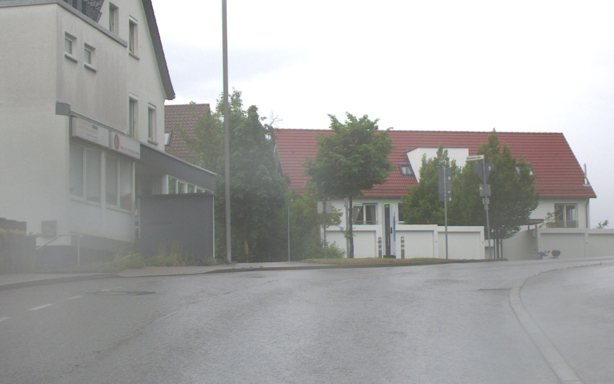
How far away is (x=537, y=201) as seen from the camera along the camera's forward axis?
7245 centimetres

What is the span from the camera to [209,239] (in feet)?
132

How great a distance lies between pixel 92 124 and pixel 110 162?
2448mm

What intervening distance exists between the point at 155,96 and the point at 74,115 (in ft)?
39.7

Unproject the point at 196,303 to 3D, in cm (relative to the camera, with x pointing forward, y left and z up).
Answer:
(1752, 139, -139)

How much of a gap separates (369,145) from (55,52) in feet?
37.0

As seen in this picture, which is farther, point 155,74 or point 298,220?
point 298,220

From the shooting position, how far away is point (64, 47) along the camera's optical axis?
36210mm

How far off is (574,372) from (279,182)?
50507 mm

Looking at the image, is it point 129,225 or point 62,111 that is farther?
point 129,225

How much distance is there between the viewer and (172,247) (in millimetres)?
36833

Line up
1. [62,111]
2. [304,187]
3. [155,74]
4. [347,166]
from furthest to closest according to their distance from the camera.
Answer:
[304,187] > [155,74] > [347,166] > [62,111]

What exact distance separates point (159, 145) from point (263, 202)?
63.6ft

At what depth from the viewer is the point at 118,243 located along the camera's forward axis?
3848cm

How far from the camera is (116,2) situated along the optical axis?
44.3m

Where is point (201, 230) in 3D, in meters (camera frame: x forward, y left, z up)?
(40.44, 3.06, -1.12)

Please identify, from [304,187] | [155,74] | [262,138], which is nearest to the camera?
[155,74]

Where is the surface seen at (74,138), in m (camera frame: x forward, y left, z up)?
(35.93, 5.98, 1.38)

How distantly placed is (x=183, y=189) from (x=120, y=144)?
2550mm

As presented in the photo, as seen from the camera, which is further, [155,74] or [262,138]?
[262,138]

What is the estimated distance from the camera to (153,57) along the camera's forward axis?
4792cm

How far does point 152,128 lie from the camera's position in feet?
156

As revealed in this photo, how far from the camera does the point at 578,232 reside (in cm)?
7705
